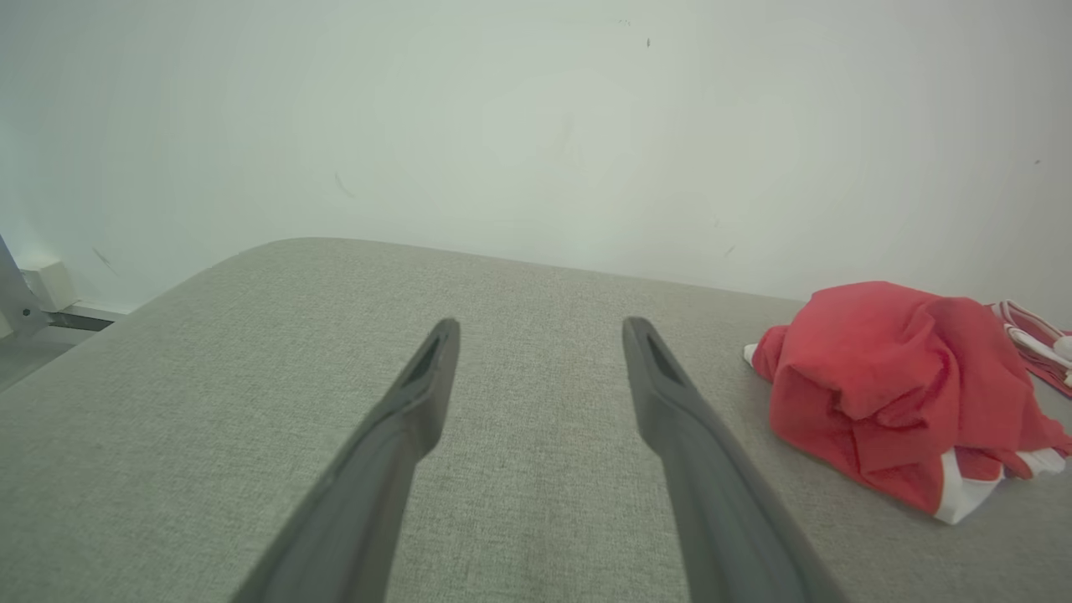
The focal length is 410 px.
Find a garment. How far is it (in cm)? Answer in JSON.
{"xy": [902, 394], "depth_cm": 19.7}
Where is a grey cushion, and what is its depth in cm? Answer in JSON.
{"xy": [177, 430], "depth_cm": 21.6}
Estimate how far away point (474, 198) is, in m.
0.586
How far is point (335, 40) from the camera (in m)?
0.505
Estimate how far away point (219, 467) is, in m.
0.200
